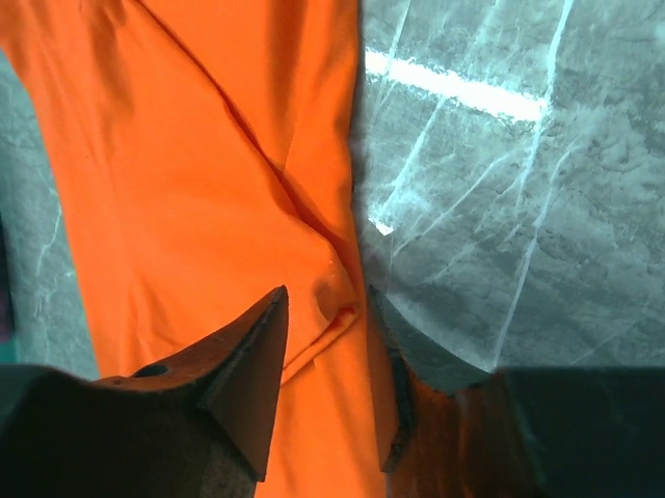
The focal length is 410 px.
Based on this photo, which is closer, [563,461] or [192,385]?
[563,461]

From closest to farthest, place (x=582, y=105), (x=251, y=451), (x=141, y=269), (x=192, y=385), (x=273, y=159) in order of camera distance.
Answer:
(x=192, y=385)
(x=251, y=451)
(x=582, y=105)
(x=273, y=159)
(x=141, y=269)

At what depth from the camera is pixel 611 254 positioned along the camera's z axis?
0.12 meters

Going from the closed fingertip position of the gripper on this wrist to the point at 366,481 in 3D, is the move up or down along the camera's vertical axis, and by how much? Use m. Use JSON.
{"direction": "down", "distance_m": 0.090}

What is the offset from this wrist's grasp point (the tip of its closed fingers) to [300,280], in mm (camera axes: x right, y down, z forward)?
(-11, -4, 22)

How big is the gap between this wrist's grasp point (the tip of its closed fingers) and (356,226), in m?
0.03

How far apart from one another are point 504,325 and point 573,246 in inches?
1.40

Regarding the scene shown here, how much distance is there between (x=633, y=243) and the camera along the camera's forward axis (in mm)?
116

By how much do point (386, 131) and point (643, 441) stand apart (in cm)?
13.1

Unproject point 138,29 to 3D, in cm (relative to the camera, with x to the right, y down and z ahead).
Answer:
(-9.4, -10.1, 18.8)

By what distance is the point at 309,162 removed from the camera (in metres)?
0.16

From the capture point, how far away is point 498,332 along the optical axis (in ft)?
0.47

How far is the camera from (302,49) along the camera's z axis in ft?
0.48

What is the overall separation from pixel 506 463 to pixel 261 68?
0.15m

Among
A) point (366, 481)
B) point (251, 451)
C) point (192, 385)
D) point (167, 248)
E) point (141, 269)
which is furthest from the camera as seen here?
point (141, 269)

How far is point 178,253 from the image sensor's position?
0.710ft

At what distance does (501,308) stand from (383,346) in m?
0.07

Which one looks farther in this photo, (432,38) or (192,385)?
(432,38)

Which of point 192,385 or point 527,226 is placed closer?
point 192,385

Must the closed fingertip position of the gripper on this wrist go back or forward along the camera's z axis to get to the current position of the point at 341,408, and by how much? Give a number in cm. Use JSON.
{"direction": "forward", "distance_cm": 3.4}

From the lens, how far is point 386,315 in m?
0.11

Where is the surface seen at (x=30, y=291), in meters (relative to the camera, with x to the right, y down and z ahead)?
(-0.289, 0.041, 0.377)

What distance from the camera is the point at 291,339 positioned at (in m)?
0.18

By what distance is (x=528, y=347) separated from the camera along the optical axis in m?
0.14

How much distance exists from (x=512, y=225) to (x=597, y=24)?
59 millimetres

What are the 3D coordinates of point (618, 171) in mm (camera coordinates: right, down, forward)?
(78, -21, 114)
